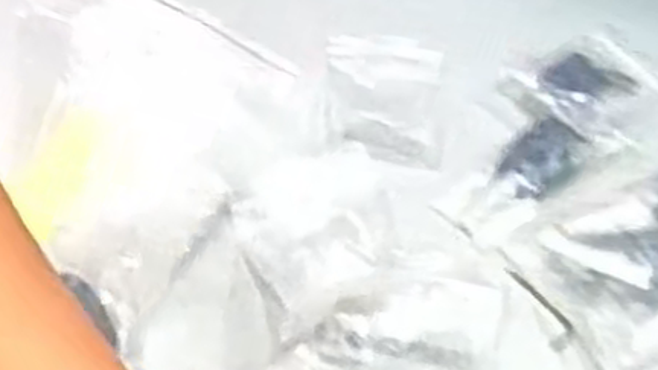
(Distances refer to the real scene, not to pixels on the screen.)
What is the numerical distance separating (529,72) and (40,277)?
0.428 metres

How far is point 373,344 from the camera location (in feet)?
1.773

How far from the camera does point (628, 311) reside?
558 mm

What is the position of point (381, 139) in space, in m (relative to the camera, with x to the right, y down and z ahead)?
(0.029, -0.025, 0.611)

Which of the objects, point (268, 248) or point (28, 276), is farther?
point (268, 248)

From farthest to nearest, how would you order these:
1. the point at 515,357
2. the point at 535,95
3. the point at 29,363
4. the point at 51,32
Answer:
the point at 535,95 → the point at 515,357 → the point at 51,32 → the point at 29,363

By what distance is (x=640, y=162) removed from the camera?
0.611 m

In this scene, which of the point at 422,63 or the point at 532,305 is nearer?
the point at 532,305

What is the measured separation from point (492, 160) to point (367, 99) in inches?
3.06

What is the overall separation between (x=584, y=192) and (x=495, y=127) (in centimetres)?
6.1

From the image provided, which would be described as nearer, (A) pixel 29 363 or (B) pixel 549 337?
(A) pixel 29 363

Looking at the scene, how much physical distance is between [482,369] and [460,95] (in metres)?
0.169

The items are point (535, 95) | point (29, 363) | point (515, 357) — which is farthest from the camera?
point (535, 95)

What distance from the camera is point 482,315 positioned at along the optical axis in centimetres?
55.5

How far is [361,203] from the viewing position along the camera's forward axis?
58.7cm

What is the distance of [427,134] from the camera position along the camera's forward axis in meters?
0.616

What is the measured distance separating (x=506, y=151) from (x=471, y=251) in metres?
0.068

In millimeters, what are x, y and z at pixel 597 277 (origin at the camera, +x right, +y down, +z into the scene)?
(138, 48, 570)

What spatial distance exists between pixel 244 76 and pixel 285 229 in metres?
0.115

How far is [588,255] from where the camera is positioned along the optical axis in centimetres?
57.7

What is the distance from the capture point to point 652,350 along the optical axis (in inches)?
21.51

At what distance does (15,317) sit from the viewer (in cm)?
25.1

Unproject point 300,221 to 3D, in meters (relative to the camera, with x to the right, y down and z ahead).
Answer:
(-0.015, 0.019, 0.581)
